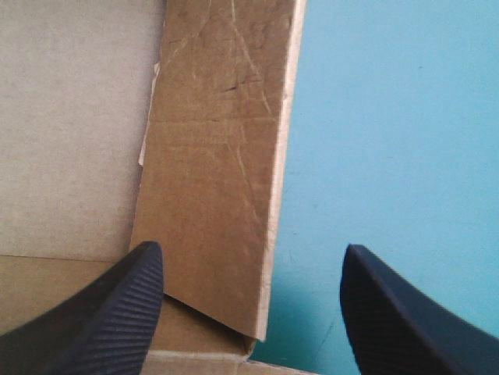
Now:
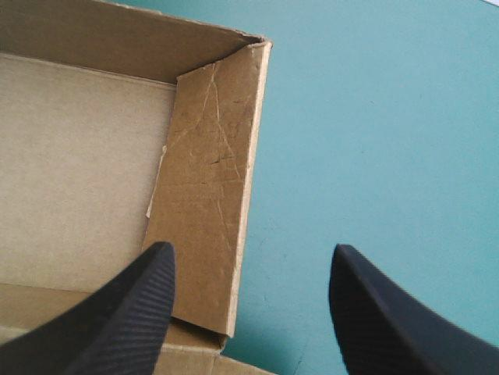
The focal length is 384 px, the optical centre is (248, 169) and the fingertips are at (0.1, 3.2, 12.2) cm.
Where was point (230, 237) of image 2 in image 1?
[258, 203]
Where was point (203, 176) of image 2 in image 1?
[213, 109]
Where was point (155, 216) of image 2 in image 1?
[150, 164]
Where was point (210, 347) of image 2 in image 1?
[232, 351]
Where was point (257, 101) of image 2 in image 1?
out of view
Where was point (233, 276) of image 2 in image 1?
[264, 261]
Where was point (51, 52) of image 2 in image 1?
out of view
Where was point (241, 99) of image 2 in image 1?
out of view
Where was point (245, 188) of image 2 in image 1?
[281, 131]
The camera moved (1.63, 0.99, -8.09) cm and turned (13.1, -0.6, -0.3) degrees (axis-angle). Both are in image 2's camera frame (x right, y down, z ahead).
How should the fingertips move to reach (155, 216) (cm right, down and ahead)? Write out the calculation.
Match in image 1: (150, 164)
Lens distortion: small
With the camera's turn undone = (150, 164) rotated by (-13.1, 0.6, 0.3) degrees = (152, 252)
Parallax in y = 252 - 216 = 36 px
Pixels from centre = 252 - 169 = 83 px
Depth = (focal length × move down - pixels from centre × move ahead) / parallax = (384 × 0.99 - 83 × (-8.09)) / 36 = (380.16 - (-671.47)) / 36 = 1051.63 / 36 = 29.2 cm
Right of the camera = (x - centre x) × depth / focal length = (155 - 248) × 29.2 / 384 = -7.1 cm
Down from the camera = (y - centre y) × depth / focal length = (216 - 169) × 29.2 / 384 = 3.6 cm
Offset = (right, down, depth) - fingertips = (-7.1, 3.6, 29.2) - (0.1, 3.2, 12.2) = (-7.2, 0.4, 17.0) cm
Would closing now pinch that exact spot? no
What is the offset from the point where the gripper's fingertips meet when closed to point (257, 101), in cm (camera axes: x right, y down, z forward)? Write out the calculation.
Match in image 1: out of view, so can't triangulate
Estimated depth ≈ 22.7 cm
Right of the camera = (x - centre x) × depth / focal length = (257 - 248) × 22.7 / 384 = 0.5 cm
Down from the camera = (y - centre y) × depth / focal length = (101 - 169) × 22.7 / 384 = -4.0 cm
Offset = (right, down, depth) - fingertips = (0.5, -4.0, 22.7) - (0.1, 3.2, 12.2) = (0.4, -7.2, 10.5) cm
Would closing now pinch that exact spot? no
